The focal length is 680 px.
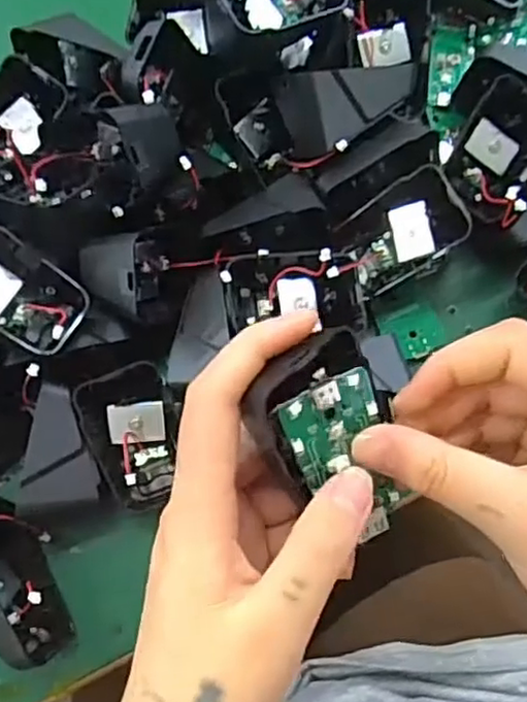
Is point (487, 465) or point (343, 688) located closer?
point (487, 465)

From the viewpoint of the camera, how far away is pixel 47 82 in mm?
374

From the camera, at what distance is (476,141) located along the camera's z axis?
1.246ft

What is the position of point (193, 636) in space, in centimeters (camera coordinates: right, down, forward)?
(-2.2, 8.8, 20.3)

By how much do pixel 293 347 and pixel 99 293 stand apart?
145mm

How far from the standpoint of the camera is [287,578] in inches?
7.88

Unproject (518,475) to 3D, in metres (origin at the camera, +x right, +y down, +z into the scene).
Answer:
(0.081, 0.040, 0.214)

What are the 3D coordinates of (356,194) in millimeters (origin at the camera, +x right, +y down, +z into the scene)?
(51, -86, 384)

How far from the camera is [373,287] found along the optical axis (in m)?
0.369

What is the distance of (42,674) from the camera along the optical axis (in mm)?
331

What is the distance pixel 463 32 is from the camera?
42.0 centimetres

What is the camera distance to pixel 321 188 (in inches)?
14.02

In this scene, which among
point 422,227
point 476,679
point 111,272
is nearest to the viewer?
point 111,272

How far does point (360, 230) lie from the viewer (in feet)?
1.215

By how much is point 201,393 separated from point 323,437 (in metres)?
0.043

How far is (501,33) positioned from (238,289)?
0.224 meters

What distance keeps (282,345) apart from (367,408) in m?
0.036

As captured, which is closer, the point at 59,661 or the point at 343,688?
the point at 59,661

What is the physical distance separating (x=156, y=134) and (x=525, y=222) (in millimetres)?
191

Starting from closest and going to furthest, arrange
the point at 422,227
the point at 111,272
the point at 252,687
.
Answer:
the point at 252,687
the point at 111,272
the point at 422,227

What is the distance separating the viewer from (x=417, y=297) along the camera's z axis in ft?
1.235

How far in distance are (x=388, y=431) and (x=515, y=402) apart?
48 mm

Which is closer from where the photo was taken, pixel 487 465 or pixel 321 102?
pixel 487 465
